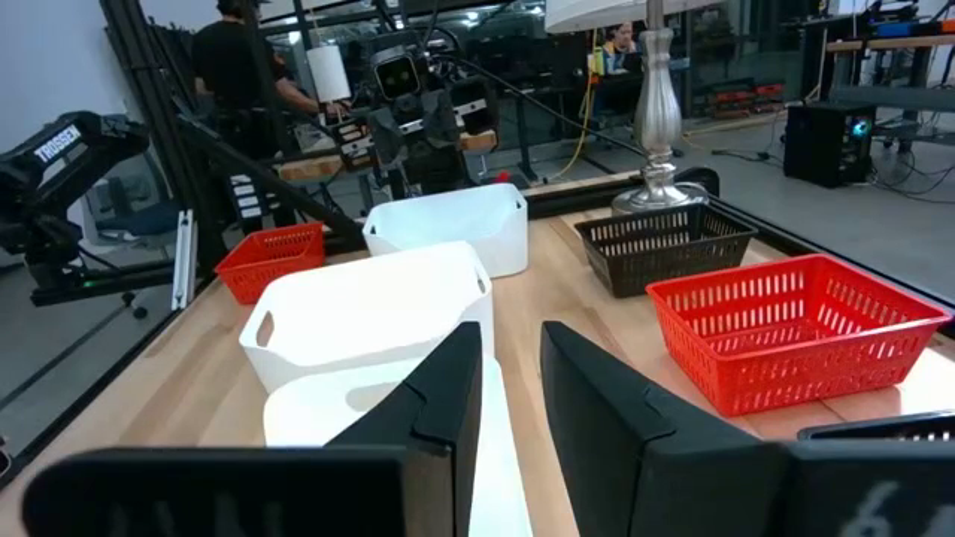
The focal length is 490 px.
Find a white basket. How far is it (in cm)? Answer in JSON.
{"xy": [475, 215], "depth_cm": 67.1}
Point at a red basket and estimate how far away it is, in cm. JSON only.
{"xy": [791, 333], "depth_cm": 39.8}
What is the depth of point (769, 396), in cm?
32.5
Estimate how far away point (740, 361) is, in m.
0.31
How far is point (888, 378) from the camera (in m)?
0.32
